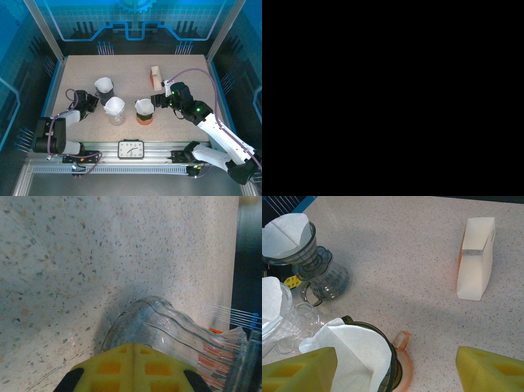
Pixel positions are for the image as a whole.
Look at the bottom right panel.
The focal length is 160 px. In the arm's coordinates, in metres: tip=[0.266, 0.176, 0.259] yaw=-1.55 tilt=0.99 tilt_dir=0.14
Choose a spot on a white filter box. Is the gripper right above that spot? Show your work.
White filter box: at (475, 257)
Going straight down, the gripper lands at: (419, 376)
Offset right in the image ≈ 0.159 m
Offset up in the image ≈ 0.262 m
Image right, in the arm's axes = (cos(yaw), sin(yaw)) = (cos(-1.55), sin(-1.55)) = (0.021, -1.000)
Image up, in the arm's axes = (-sin(yaw), cos(yaw)) = (1.000, 0.021)
Move = offset right × image right + offset up × image up = 0.159 × (0.021, -1.000) + 0.262 × (1.000, 0.021) = (0.265, -0.153) m
New position = tip + move = (0.266, 0.176) + (0.265, -0.153) = (0.531, 0.023) m
Length of the move = √(0.265² + (-0.153)²) = 0.306 m
Lined up (within 0.02 m)? 0.306 ≥ 0.02, so no
